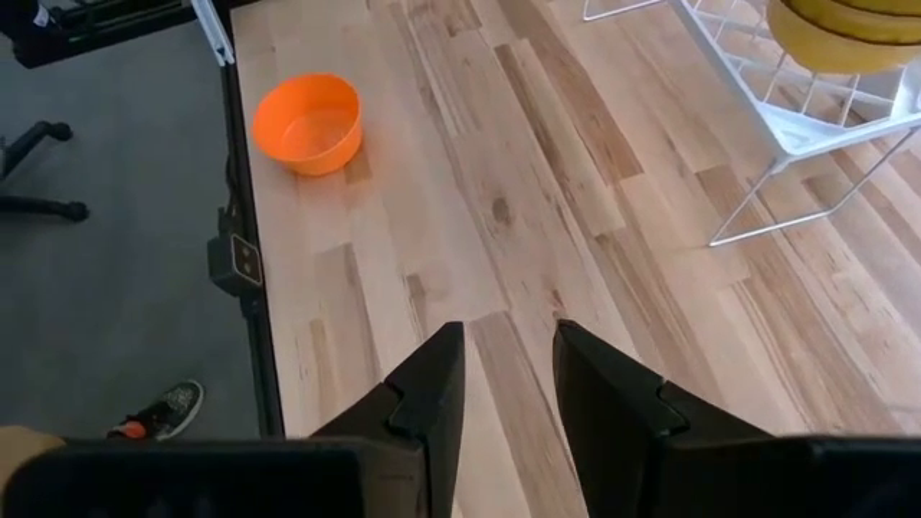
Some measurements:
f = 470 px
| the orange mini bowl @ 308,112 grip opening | 111 mm |
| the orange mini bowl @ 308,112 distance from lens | 544 mm |
